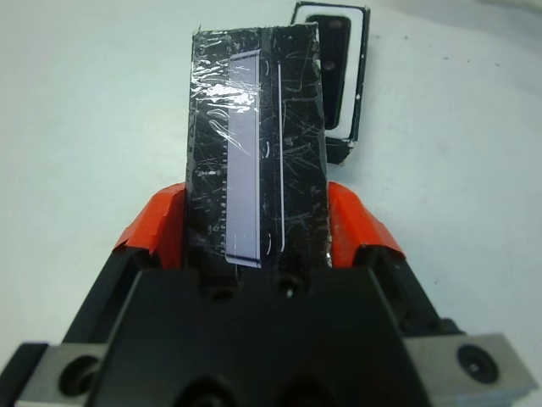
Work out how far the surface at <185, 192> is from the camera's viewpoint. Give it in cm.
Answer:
It's roughly 11.1 cm from the lens.
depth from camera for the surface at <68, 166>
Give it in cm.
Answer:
I'd say 17.2 cm.
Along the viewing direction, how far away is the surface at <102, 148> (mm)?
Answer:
176 mm or so.
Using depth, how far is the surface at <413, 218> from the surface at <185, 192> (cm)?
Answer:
That's roughly 12.6 cm.
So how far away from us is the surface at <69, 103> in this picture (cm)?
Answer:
19.1 cm from the camera.
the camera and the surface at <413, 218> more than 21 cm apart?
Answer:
No.
